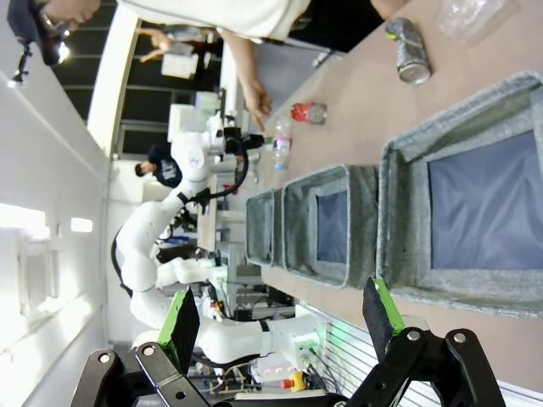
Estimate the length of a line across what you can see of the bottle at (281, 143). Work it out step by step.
Real size ≈ 17.0 cm
Opposite edges: (279, 169), (285, 116)
Size in pixels = √((285 - 279)² + (169 - 116)²) = 53 px
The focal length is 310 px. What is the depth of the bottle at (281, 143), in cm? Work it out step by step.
Depth = focal length · real size / size in pixels = 310 · 17.0 / 53 = 99.4 cm
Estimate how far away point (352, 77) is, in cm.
62.9
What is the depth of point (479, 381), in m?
0.066
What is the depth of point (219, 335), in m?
0.898
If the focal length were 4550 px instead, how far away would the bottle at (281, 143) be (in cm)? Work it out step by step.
Depth = focal length · real size / size in pixels = 4550 · 17.0 / 53 = 1459.4 cm
